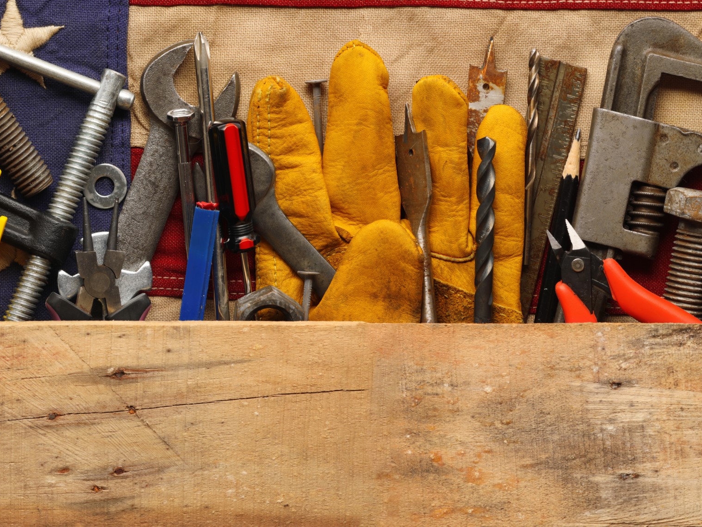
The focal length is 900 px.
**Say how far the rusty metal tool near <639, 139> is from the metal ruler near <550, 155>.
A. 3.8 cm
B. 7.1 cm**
A.

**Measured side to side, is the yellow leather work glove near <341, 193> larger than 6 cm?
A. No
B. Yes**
B.

